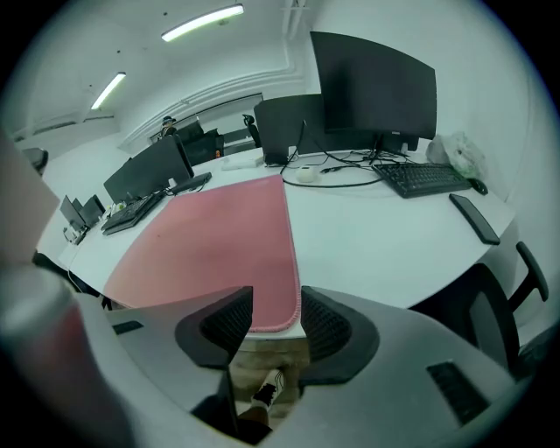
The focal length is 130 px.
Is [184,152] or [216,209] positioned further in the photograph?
[184,152]

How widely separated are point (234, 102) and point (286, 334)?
3.985m

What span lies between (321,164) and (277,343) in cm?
48.2

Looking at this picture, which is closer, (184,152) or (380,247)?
(380,247)

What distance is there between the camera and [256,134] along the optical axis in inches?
73.05

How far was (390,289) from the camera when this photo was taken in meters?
0.115

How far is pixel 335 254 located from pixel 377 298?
0.075 meters

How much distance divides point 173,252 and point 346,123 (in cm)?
59.5

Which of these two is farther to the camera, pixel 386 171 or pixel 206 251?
pixel 386 171

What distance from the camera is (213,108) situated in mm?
2502

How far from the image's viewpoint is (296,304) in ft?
0.425

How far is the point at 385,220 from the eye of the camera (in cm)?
19.1

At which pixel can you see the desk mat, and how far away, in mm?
(220,241), 226 mm

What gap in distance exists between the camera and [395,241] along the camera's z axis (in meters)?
0.158

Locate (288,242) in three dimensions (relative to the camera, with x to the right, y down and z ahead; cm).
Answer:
(1.5, 3.2, 19.8)

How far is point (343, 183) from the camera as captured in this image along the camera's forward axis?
12.34 inches

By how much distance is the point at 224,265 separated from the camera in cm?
18.4

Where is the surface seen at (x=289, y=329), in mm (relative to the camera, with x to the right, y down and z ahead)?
(11, 109, 112)
